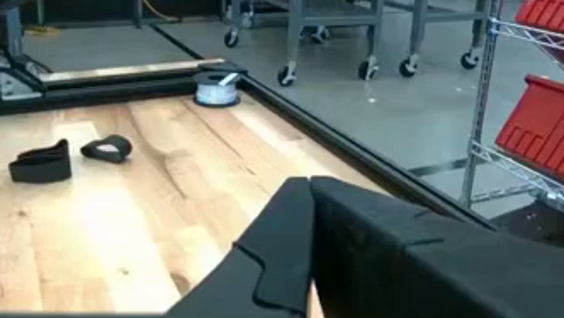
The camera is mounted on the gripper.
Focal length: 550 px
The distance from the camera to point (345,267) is 8.4 centimetres.
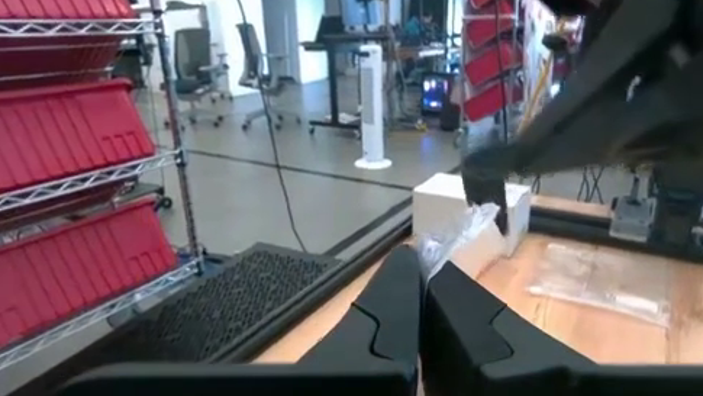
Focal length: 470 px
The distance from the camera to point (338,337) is 6.4 centimetres.
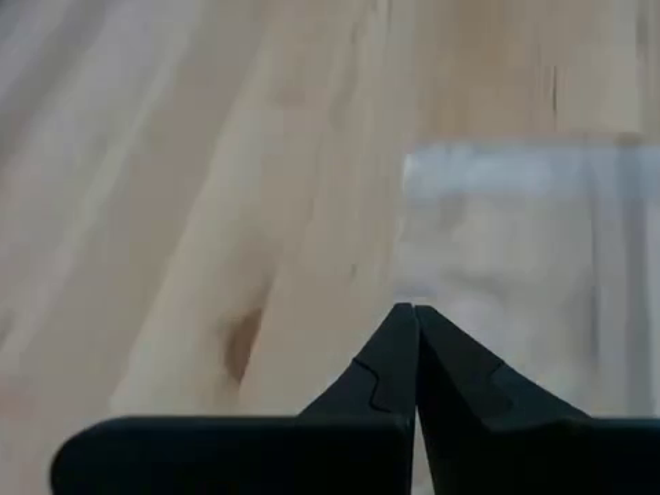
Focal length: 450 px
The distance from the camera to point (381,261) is 15.8 centimetres.
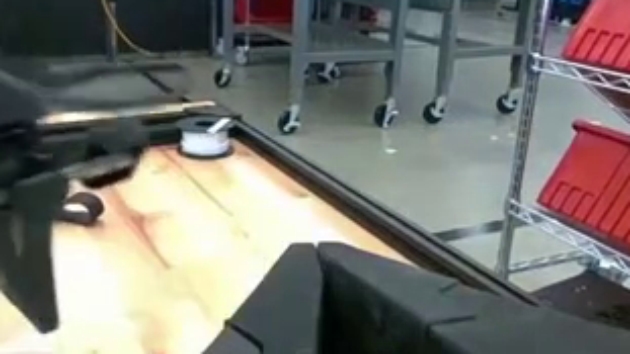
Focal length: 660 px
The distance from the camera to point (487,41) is 408.3 centimetres.
